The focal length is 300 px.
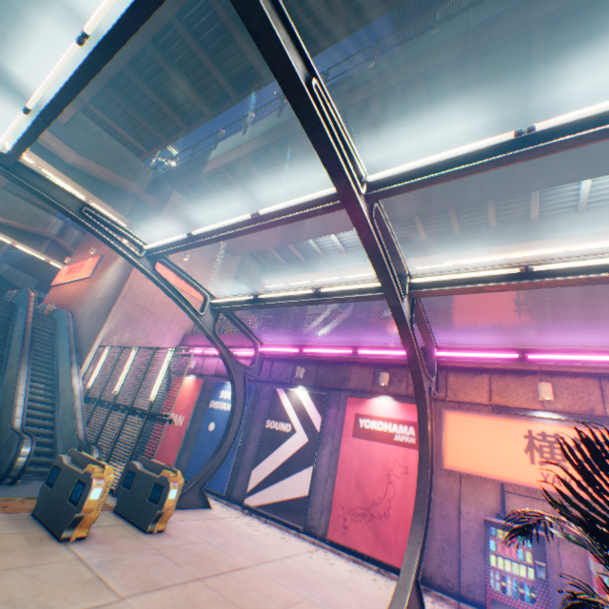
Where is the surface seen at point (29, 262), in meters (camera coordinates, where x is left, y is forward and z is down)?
(33.45, 36.97, -5.14)

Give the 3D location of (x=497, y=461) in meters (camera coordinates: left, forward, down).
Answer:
(-5.02, 7.93, 4.07)

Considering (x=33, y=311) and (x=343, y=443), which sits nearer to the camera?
(x=343, y=443)

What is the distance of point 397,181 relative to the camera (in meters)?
5.20

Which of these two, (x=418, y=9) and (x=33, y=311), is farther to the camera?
(x=418, y=9)

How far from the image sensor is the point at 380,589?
7191 mm

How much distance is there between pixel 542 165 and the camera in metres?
11.4

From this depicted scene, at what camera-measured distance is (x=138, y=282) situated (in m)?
16.6

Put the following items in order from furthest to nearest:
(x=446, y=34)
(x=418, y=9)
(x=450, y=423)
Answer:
(x=418, y=9) > (x=446, y=34) > (x=450, y=423)

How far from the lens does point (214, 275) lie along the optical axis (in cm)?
2095

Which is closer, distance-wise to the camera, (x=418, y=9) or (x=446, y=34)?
(x=446, y=34)

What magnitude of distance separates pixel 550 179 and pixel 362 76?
871cm

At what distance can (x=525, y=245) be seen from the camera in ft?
50.2

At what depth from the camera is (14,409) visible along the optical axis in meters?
9.91

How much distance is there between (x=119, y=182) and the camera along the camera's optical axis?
674 inches

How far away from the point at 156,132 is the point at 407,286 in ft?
51.0

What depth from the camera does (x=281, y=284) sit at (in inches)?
973

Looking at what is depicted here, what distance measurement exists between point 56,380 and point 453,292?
16550mm

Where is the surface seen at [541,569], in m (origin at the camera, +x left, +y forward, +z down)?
(-4.80, 6.16, 5.36)

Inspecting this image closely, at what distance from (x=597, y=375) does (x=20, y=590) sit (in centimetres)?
1233

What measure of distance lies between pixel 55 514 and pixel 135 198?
1711cm

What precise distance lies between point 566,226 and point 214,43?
17.2 m

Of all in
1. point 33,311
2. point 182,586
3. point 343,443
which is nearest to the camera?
point 182,586
